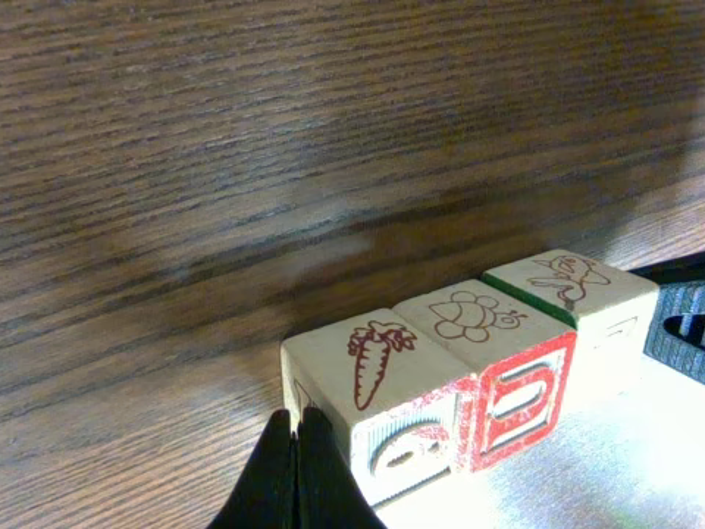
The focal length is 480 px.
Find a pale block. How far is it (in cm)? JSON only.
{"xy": [591, 294], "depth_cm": 11.7}
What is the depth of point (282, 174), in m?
0.097
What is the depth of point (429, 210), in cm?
11.7
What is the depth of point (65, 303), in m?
0.087
